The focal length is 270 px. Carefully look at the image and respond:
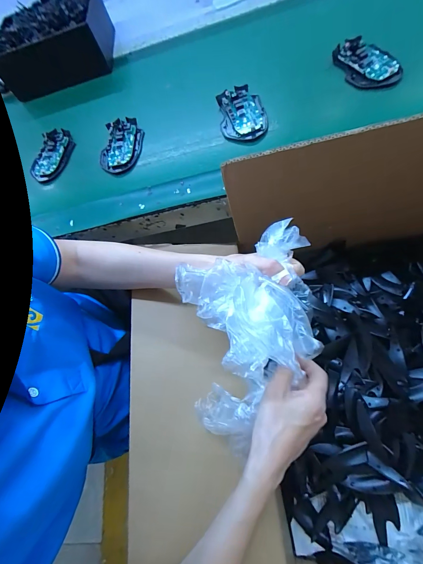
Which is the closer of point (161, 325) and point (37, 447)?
point (37, 447)

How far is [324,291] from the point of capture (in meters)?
0.46

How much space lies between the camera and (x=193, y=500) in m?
0.31

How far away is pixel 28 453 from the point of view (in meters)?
0.23

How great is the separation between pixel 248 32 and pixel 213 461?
0.77 m

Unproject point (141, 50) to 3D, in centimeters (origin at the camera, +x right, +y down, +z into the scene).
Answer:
(-16.1, -52.9, 61.5)

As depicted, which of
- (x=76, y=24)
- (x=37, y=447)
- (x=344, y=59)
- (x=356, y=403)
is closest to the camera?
(x=37, y=447)

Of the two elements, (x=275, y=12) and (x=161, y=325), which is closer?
(x=161, y=325)

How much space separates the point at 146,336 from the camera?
39.8 cm

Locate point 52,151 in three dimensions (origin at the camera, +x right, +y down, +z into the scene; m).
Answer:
(-0.305, -0.251, 0.517)

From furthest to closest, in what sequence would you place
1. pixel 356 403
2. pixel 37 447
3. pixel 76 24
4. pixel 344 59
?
1. pixel 76 24
2. pixel 344 59
3. pixel 356 403
4. pixel 37 447

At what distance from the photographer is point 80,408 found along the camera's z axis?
29.1 cm

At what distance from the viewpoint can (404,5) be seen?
49.4cm

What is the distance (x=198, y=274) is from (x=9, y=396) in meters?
0.21

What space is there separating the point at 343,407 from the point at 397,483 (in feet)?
0.34

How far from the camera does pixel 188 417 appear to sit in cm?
36.4

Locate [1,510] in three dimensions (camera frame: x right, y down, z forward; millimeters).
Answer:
(-155, 168, 198)

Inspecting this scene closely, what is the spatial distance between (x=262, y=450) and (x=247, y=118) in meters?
0.46

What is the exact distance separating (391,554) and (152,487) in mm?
345

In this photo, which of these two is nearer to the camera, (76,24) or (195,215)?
(195,215)

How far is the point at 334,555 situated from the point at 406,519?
115 mm

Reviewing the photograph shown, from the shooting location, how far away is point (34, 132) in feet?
2.04

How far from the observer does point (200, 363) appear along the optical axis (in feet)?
1.29
